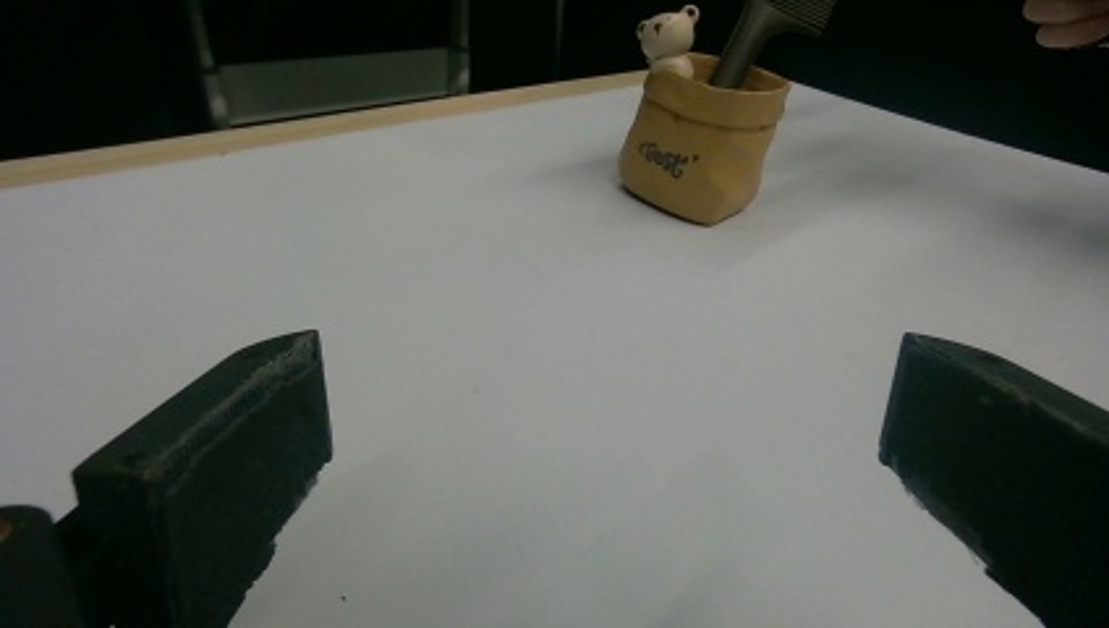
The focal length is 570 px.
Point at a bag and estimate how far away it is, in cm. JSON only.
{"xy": [702, 126], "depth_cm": 30.0}
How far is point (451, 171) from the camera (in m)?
0.36
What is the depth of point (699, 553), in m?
0.17
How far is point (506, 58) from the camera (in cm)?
198.2
